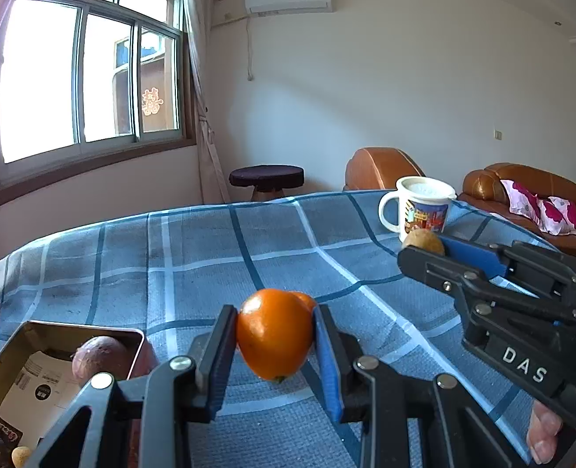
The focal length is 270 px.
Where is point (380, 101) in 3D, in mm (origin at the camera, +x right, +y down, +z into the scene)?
(843, -1190, 2108)

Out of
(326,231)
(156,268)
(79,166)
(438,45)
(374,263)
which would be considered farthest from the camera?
(438,45)

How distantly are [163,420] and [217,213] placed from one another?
1.165 feet

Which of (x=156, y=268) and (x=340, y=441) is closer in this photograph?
(x=340, y=441)

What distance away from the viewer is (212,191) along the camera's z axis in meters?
2.35

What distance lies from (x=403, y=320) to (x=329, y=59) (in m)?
2.45

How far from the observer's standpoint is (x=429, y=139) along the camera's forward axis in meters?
2.15

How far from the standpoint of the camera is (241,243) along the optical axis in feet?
1.20

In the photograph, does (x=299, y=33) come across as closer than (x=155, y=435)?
No

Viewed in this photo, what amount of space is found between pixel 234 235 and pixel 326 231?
0.14m

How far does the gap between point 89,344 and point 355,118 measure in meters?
2.46

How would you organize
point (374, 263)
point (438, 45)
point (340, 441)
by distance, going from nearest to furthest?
point (340, 441) < point (374, 263) < point (438, 45)

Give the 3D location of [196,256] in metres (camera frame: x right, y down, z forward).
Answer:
(-0.118, 0.029, 0.332)

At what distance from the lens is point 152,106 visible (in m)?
1.71

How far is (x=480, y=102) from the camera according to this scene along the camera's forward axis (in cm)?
189.9

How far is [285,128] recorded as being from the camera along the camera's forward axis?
2332 mm

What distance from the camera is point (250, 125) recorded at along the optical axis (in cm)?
235.5

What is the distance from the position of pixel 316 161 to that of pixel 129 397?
8.136 ft

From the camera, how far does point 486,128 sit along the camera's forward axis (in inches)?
78.04

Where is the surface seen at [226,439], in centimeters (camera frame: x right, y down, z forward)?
(-3.7, 12.9, 13.0)

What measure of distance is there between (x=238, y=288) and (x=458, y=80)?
9.129 feet

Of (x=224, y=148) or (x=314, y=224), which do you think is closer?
(x=314, y=224)

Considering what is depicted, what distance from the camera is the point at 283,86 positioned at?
218.3cm
